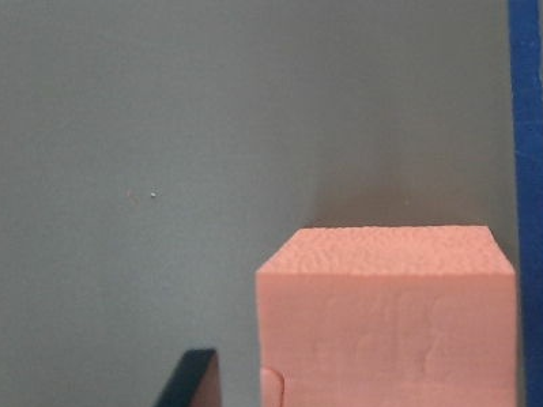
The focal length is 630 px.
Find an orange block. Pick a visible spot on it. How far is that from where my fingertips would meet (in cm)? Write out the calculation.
Where the fingertips would meet: at (407, 360), depth ≈ 16.0 cm
Orange block: at (389, 324), depth ≈ 14.1 cm
Ahead = object depth − fingertip depth = 14.1 − 16.0 = -1.9 cm
Right of the fingertips ≈ -0.5 cm
Down from the fingertips ≈ -1.5 cm
Total distance = √(ahead² + right² + down²) = √((-1.9)² + (-0.5)² + (-1.5)²) = 2.5 cm
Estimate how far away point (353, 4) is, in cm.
19.9
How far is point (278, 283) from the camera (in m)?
0.143
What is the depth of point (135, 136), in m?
0.205
